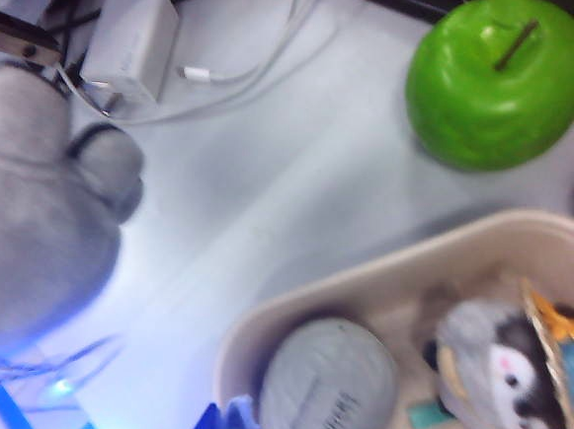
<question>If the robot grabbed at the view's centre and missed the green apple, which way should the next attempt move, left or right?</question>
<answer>right</answer>
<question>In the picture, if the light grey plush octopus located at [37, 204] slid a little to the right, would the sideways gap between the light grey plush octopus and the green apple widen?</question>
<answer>no</answer>
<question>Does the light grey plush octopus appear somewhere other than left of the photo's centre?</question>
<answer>no</answer>
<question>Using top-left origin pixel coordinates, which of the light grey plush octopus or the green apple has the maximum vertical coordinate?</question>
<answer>the light grey plush octopus</answer>
